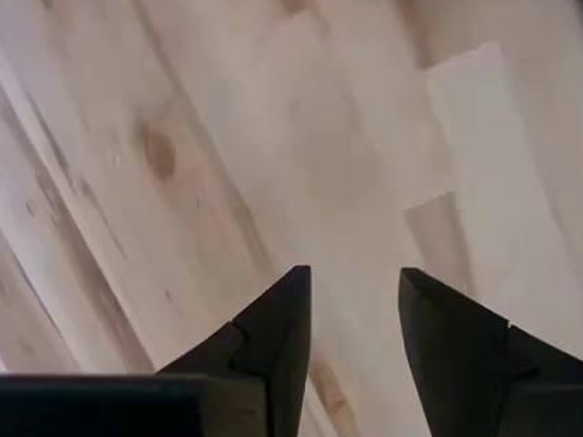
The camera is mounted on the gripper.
Looking at this photo, what's the depth of the point at (x=151, y=140)? -> 26.0 cm
Tell me how far into the scene the point at (x=441, y=143) sits, measured from the camera. -> 24.9 cm
Along the viewing direction, how far away is the point at (x=539, y=306)? -> 26.2 cm
10 cm: is the point at (x=265, y=219) farther than that from the camera? Answer yes or no. -> yes
Depth of the point at (x=383, y=258) from the viewer? -> 26.3 cm
The point at (x=526, y=316) — depth? -> 26.3 cm
Determine whether the point at (x=270, y=167) is located at a distance greater than 60 cm from the camera. Answer yes or no. -> no
